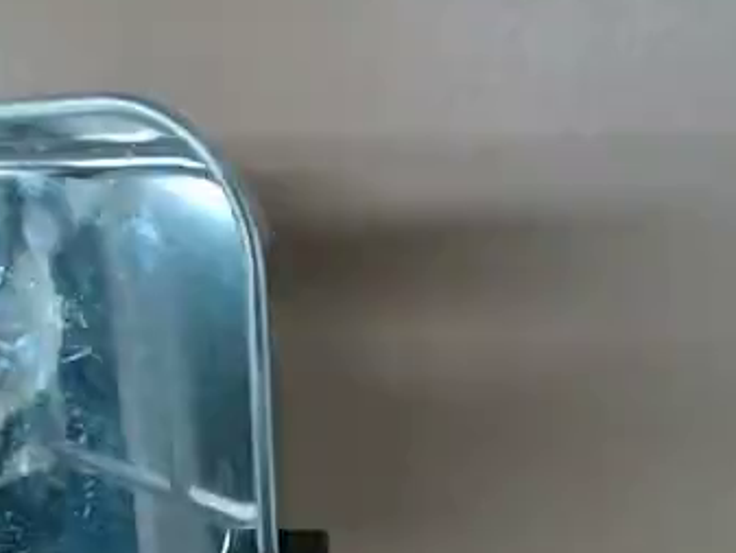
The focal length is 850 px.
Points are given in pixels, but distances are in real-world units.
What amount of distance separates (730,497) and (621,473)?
33 mm

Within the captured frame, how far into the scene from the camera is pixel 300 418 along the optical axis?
0.935ft

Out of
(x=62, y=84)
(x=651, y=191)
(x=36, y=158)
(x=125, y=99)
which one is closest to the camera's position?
(x=125, y=99)

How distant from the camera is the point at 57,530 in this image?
180mm

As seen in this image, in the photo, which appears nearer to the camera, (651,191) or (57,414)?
(57,414)

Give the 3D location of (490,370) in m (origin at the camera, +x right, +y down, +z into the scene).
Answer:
(0.038, 0.030, 0.271)

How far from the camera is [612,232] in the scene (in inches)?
10.14

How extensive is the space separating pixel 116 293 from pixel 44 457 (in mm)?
42

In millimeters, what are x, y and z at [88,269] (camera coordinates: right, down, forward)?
(-56, -1, 166)

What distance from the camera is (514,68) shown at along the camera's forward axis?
25.5 centimetres

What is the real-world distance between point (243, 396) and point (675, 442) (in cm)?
16.1

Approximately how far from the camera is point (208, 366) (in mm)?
162

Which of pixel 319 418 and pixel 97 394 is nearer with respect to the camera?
pixel 97 394

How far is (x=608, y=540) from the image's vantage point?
27.4 centimetres

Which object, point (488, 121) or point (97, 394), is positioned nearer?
point (97, 394)

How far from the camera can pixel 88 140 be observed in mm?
154

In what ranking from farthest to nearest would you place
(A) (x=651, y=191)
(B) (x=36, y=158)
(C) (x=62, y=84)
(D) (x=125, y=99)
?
(C) (x=62, y=84) > (A) (x=651, y=191) > (B) (x=36, y=158) > (D) (x=125, y=99)

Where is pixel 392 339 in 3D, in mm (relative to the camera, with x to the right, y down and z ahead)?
(7, 20, 275)

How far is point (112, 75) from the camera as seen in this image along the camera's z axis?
10.91 inches

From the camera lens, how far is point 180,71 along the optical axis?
273 mm

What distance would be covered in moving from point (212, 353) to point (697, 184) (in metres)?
0.160

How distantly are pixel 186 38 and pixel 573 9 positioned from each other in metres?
0.121

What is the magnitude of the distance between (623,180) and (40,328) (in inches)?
6.69
